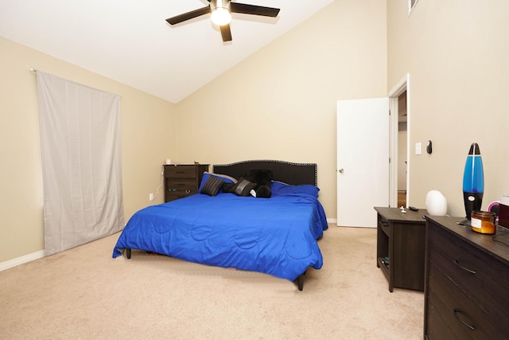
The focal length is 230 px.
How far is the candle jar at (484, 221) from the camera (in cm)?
96.2
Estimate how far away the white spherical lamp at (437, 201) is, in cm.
167.7
